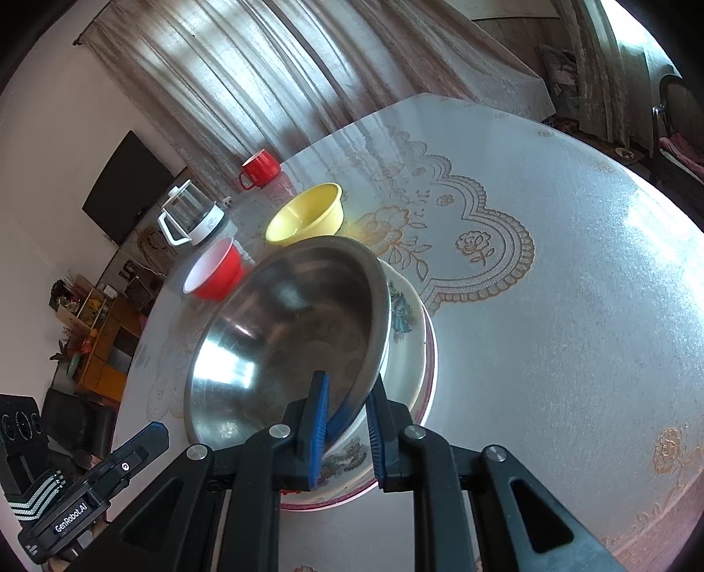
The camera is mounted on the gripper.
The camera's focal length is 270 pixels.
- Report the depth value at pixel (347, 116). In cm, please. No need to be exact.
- 148 centimeters
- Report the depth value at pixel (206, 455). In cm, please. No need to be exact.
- 6 centimeters
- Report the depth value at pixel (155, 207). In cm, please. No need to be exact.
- 174 centimeters
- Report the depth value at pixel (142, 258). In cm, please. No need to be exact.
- 204 centimeters
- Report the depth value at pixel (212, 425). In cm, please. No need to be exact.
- 17 centimeters
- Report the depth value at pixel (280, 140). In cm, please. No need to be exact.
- 154 centimeters
